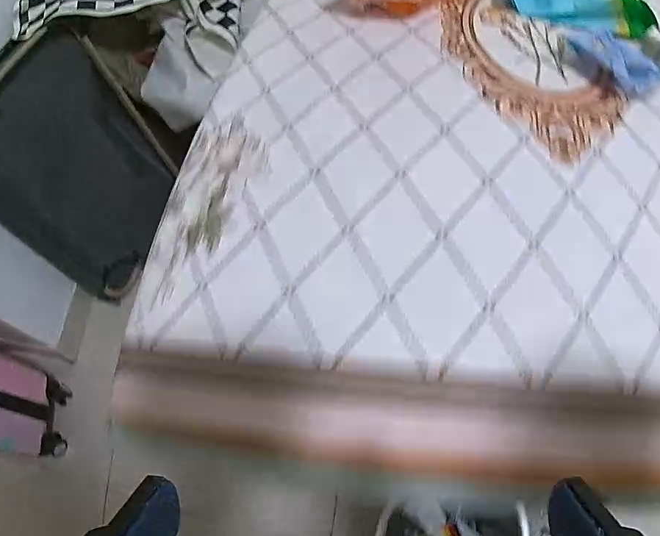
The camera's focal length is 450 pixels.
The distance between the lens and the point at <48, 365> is 1.04 m.
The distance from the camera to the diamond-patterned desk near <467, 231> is 0.30 m.
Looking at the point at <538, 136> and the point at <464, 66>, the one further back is the point at <464, 66>.
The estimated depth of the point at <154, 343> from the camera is 0.29 m.
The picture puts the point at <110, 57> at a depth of 0.89 m.
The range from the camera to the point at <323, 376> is 0.26 m.
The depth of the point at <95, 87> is 0.87 m.
